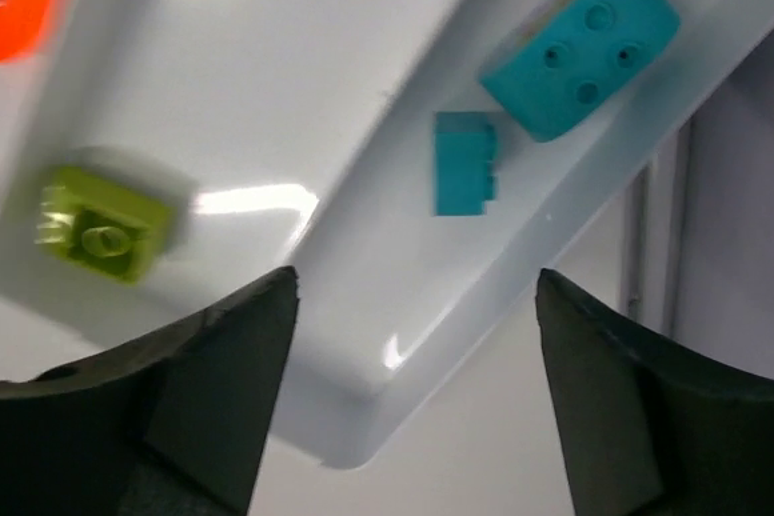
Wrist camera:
<question>If the green lego at (104,227) were removed, would the number of items to the right of the gripper, from the camera's view, go down?</question>
<answer>No.</answer>
<question>In which direction, right or left, would the white tray at (255,84) travel across the frame if it were taken away from the middle?</question>
<answer>Left.</answer>
